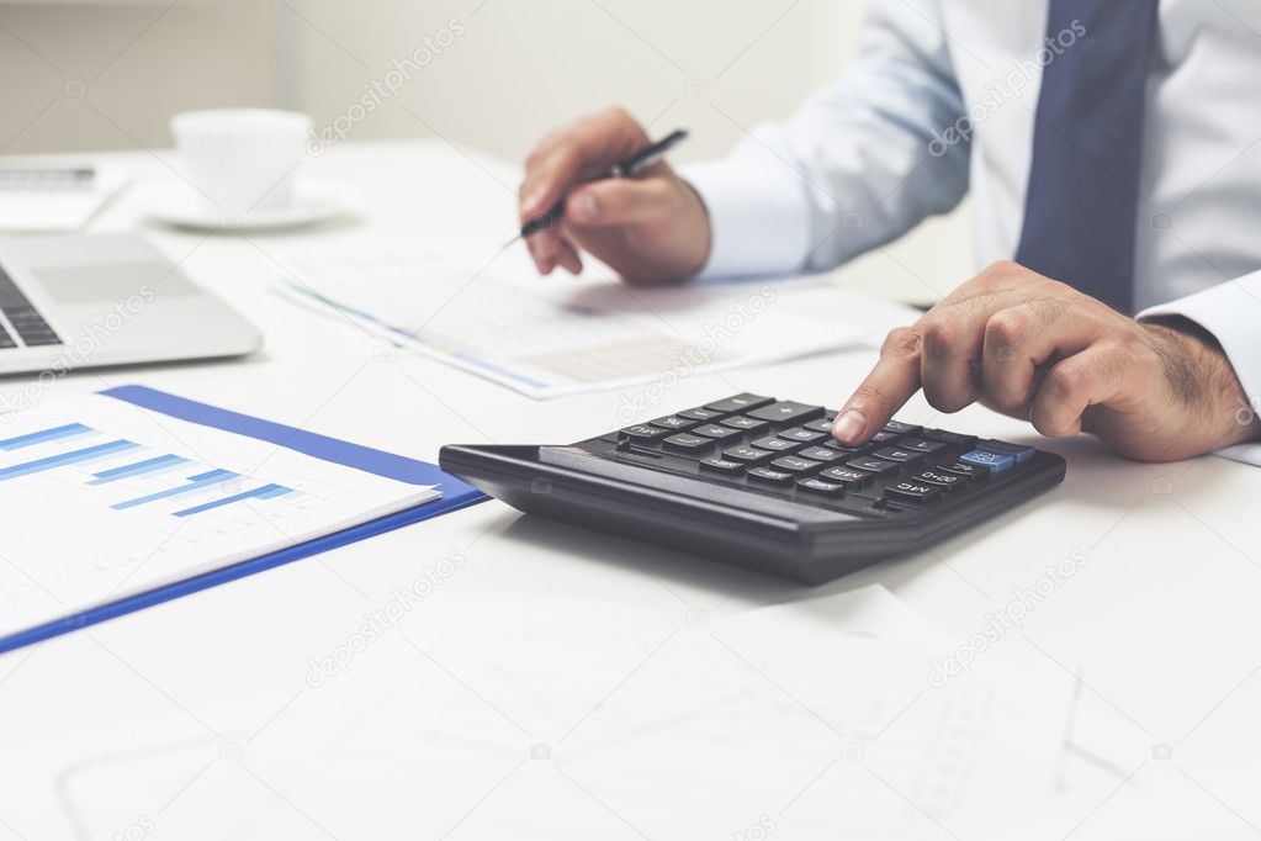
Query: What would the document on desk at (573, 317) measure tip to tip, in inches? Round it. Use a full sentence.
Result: At its longest, the document on desk at (573, 317) measures roughly 13 in.
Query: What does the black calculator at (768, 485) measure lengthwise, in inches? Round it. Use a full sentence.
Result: Physically, the black calculator at (768, 485) is about 9 in in length.
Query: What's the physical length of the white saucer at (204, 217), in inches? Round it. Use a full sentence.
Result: The length of the white saucer at (204, 217) is about 5 in.
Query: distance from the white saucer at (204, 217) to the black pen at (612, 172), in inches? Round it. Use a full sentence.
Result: Between the white saucer at (204, 217) and the black pen at (612, 172), the distance is 11 in.
